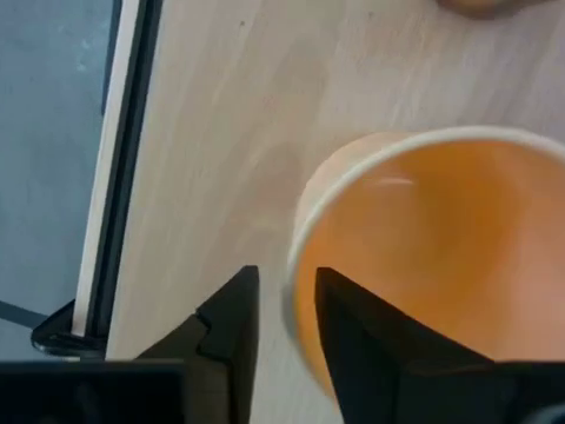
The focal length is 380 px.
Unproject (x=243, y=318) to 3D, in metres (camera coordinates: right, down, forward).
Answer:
(-0.008, 0.020, 0.072)

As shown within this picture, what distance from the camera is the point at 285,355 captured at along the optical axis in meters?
0.202

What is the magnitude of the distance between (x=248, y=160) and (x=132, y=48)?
189mm

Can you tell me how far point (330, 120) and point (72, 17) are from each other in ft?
3.883

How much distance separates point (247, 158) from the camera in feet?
0.592

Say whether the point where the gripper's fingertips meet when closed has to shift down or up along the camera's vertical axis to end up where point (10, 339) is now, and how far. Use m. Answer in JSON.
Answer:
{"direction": "down", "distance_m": 0.446}

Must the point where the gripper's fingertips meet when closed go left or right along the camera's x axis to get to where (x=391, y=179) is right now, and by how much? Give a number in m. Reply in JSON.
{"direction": "right", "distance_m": 0.049}

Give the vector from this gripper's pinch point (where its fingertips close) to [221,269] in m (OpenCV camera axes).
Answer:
(-0.033, 0.009, 0.083)

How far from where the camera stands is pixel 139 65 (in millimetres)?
300

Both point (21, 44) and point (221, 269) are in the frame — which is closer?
point (221, 269)

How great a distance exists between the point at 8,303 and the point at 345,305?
1.543 meters

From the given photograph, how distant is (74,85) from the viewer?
3.531ft

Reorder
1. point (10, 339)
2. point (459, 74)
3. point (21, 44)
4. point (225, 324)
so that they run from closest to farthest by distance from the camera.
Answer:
point (225, 324) → point (459, 74) → point (21, 44) → point (10, 339)

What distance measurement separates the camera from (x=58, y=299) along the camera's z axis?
121.9 cm

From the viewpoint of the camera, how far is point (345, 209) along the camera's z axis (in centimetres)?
18.4

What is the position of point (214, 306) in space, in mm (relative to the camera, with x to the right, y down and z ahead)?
(-14, 19, 77)

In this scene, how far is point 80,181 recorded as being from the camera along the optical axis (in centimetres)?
113.2

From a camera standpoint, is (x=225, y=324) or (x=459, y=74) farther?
(x=459, y=74)

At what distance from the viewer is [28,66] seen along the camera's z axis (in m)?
1.078

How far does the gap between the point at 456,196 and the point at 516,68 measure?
5.8cm

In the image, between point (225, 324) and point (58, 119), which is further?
point (58, 119)

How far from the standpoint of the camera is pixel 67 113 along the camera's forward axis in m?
1.095

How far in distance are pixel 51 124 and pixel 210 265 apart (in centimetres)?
116.8

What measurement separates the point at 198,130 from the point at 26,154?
1.228m

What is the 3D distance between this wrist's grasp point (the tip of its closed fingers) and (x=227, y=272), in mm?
90

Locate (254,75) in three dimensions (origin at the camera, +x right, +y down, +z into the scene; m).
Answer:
(-0.013, -0.061, 0.173)

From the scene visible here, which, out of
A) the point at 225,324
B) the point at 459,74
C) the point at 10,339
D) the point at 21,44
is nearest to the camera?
the point at 225,324
